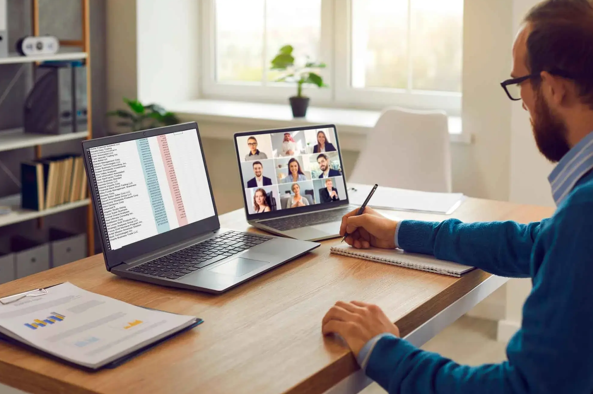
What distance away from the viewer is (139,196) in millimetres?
1463

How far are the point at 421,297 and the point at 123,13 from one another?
3057 mm

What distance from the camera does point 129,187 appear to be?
1444 mm

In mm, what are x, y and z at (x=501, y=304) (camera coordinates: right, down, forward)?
(953, 500, 3248)

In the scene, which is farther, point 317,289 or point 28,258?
point 28,258

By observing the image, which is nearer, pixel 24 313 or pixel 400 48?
pixel 24 313

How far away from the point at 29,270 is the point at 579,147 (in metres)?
2.73

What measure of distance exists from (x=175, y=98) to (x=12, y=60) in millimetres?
1186

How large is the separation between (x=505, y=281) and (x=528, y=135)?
1.36 meters

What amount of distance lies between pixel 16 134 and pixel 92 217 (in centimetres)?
58

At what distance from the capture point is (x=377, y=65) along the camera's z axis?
3720mm

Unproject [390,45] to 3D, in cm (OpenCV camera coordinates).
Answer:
(49, -79, 365)

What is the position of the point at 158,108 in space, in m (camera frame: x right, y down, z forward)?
(-0.74, -0.47, 3.70)

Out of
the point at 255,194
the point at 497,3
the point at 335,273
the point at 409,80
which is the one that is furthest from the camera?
the point at 409,80

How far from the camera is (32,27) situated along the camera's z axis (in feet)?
11.1

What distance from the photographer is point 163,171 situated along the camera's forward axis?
1.54 m

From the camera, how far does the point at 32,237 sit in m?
3.47

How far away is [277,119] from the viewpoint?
3552 mm

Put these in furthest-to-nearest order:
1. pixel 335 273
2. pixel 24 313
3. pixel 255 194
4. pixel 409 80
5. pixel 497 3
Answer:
pixel 409 80 → pixel 497 3 → pixel 255 194 → pixel 335 273 → pixel 24 313

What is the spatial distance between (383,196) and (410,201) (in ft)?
0.30

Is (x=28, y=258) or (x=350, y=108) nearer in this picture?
(x=28, y=258)

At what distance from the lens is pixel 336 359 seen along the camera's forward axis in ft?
3.43

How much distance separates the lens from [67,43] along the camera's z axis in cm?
353
